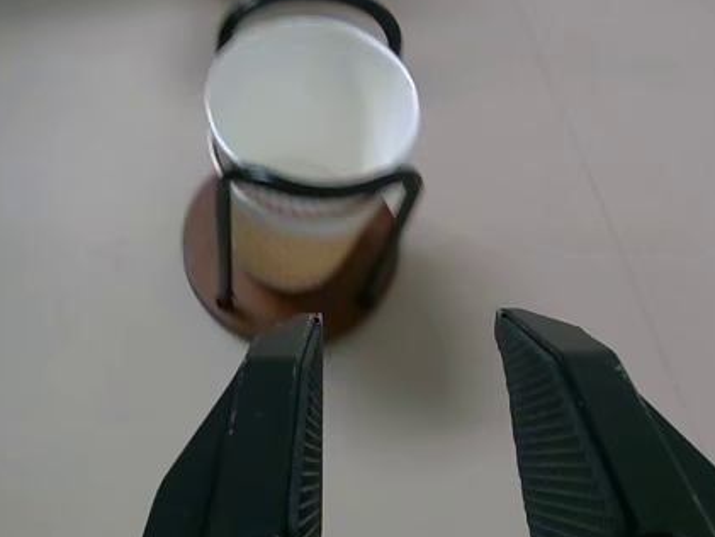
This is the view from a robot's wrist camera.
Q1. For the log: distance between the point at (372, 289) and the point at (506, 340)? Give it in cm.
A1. 20.5cm

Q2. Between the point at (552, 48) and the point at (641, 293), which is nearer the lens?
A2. the point at (641, 293)

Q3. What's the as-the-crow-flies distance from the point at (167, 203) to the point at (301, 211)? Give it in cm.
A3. 13.1cm

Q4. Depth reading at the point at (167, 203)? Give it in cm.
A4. 32.9cm

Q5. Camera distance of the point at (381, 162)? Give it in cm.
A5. 25.8cm

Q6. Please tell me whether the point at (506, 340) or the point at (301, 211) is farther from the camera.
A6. the point at (301, 211)

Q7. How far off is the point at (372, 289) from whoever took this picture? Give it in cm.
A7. 30.3cm

